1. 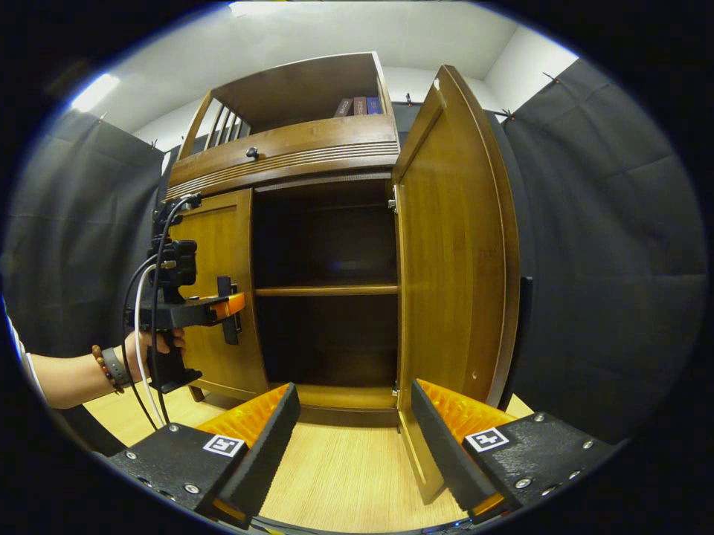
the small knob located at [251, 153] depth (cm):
40.8
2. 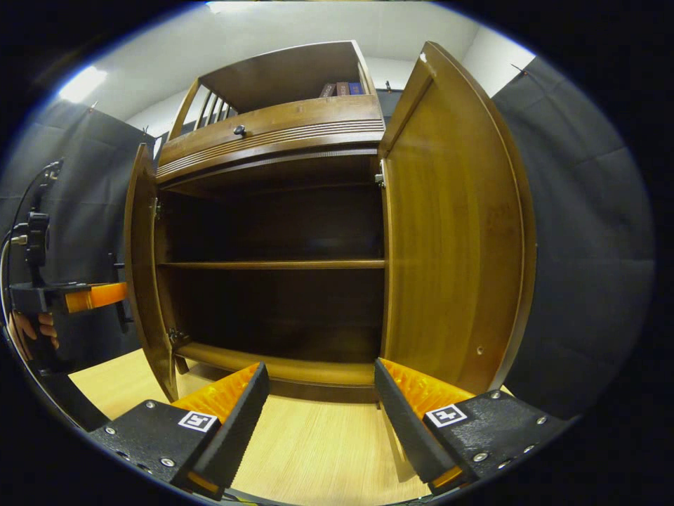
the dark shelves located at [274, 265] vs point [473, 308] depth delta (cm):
28.5
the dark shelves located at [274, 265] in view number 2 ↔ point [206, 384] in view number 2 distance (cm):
49.9
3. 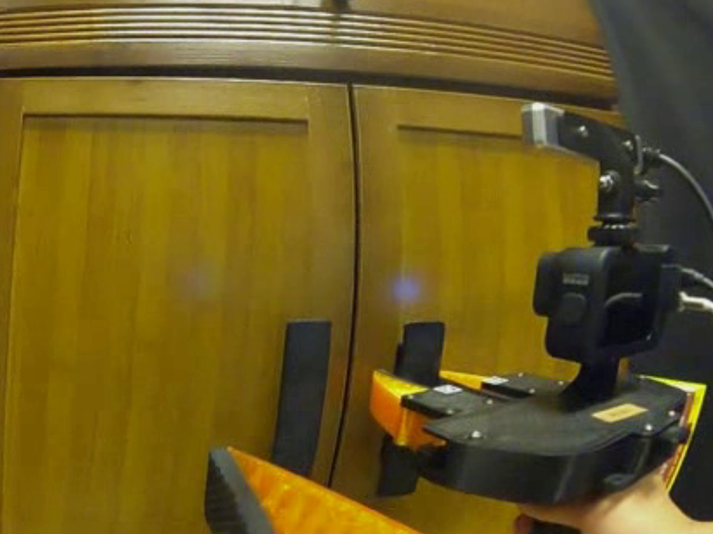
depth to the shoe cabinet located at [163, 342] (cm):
35.1
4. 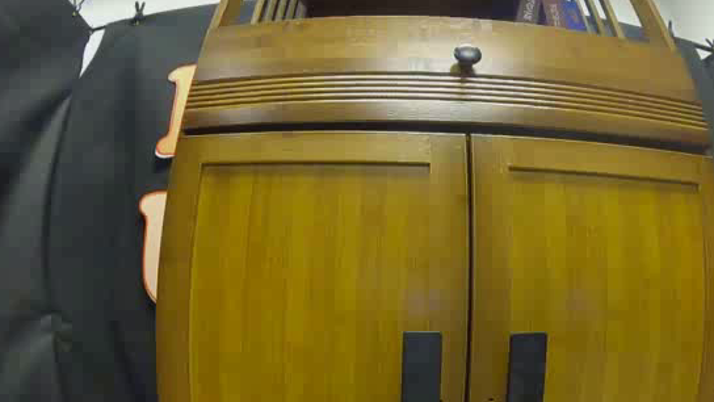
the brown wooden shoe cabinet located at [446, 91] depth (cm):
36.5
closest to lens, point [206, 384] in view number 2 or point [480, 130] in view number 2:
point [480, 130] in view number 2
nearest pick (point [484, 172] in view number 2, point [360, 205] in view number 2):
point [484, 172] in view number 2
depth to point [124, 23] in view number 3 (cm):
34.0
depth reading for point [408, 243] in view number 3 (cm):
40.9
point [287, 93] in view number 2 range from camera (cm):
69.0
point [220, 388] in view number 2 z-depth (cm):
9.6
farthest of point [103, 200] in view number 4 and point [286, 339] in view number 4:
point [103, 200] in view number 4
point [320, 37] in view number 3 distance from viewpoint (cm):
38.4
